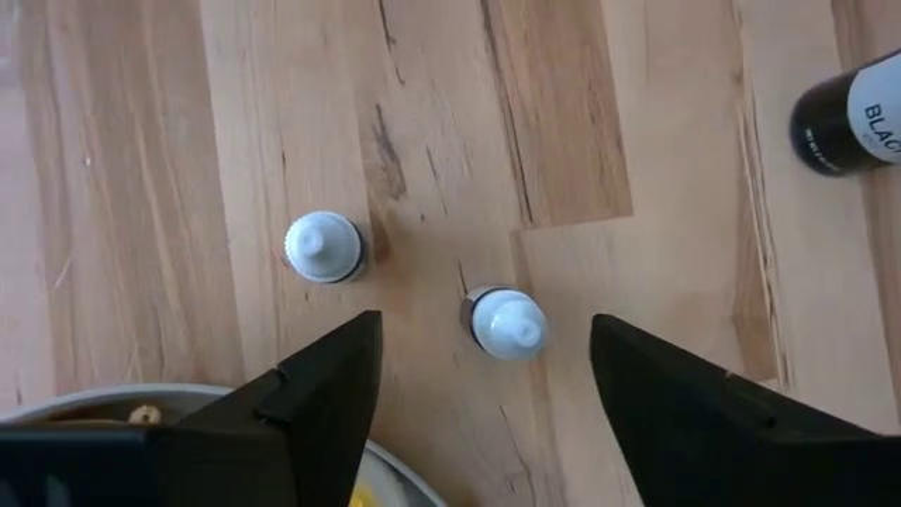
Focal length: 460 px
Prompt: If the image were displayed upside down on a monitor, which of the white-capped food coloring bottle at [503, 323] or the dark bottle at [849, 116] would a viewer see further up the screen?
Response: the white-capped food coloring bottle

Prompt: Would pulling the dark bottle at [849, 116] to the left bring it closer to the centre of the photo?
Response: yes

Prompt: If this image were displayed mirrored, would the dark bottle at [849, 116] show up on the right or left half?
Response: left

